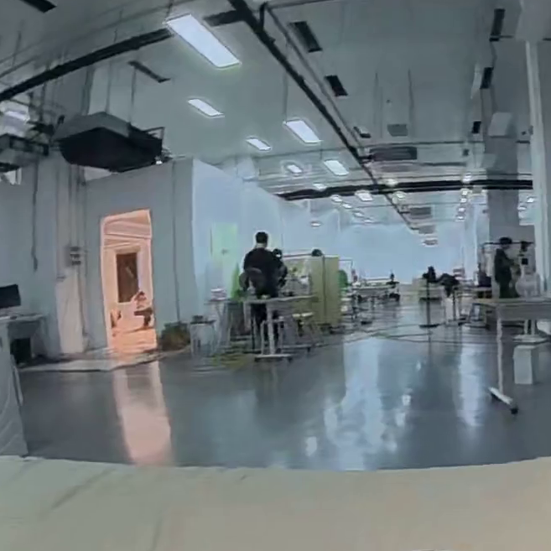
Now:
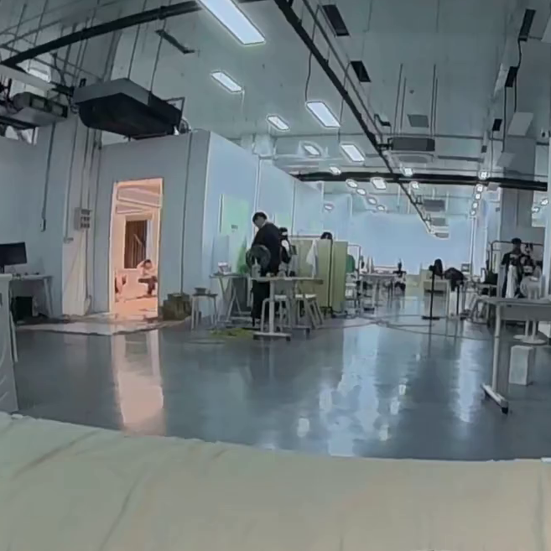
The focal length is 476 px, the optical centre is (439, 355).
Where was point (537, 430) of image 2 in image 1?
[547, 428]
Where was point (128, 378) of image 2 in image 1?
[132, 412]
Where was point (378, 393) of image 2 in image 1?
[382, 406]
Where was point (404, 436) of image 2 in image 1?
[413, 446]
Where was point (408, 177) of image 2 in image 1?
[392, 187]
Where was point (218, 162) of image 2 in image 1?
[203, 188]
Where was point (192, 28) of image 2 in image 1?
[165, 56]
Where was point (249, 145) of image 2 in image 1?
[232, 168]
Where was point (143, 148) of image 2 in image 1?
[127, 180]
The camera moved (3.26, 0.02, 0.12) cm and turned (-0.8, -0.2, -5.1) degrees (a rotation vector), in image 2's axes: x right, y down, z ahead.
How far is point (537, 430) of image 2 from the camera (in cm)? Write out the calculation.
In image 1: (547, 428)
Lens distortion: small
Without the rotation = (547, 428) rotated by (0.8, 0.2, 5.1) degrees = (542, 431)
Shift in x = 542 − 537 = 5 px, too small to triangulate
Depth ≈ 276.2 cm
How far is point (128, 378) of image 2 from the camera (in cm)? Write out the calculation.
In image 1: (132, 412)
Lens distortion: too large to triangulate
Depth ≈ 339.5 cm
